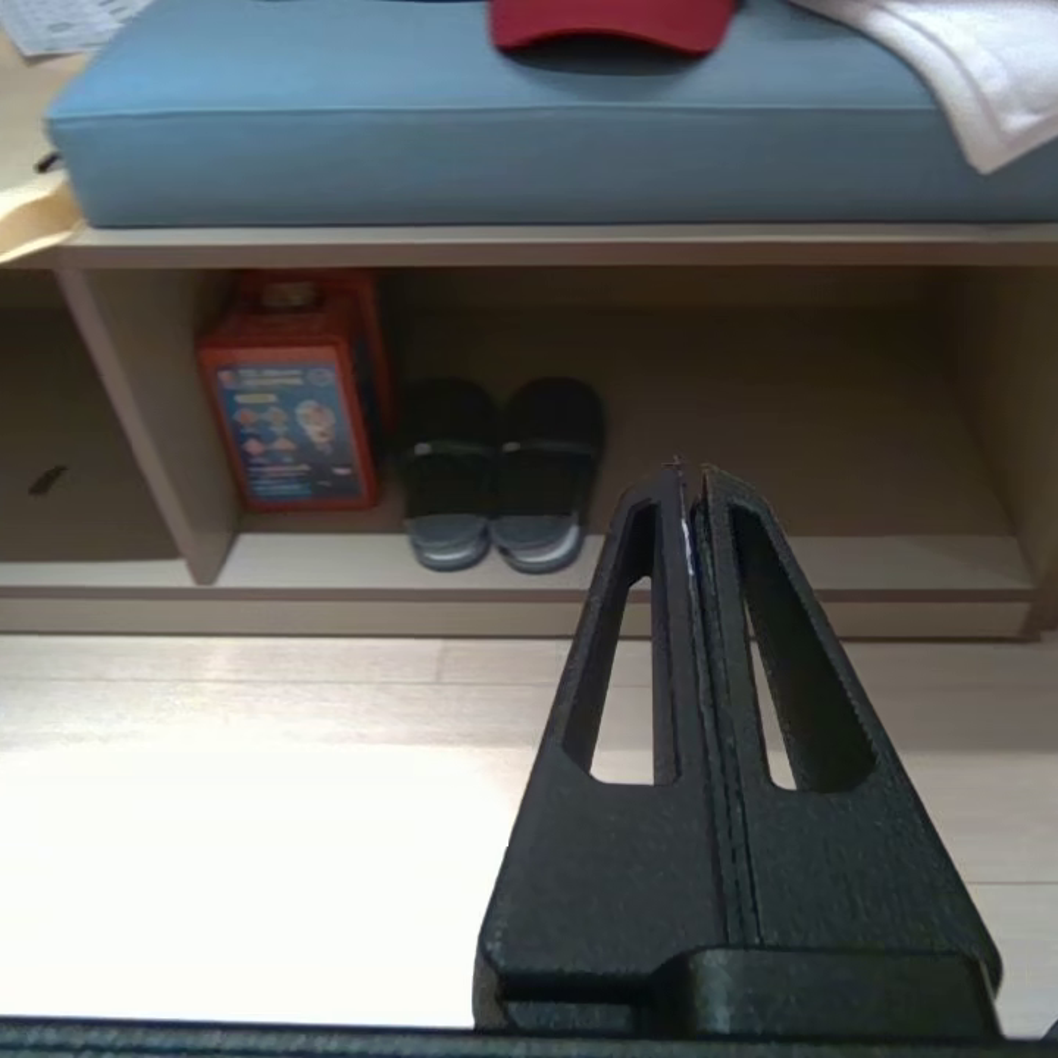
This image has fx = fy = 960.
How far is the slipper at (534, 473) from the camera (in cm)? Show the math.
Real span: about 10.0 cm
Edges: (496, 468), (594, 482)
Span in pixels = sqrt((594 - 496)^2 + (482 - 468)^2) = 99 px
Distance from the camera = focal length * real span / span in pixels = 960 * 10.0 / 99 = 97.0 cm
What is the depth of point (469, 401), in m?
1.06
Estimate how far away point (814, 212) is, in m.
0.67
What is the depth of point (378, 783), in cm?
84.5
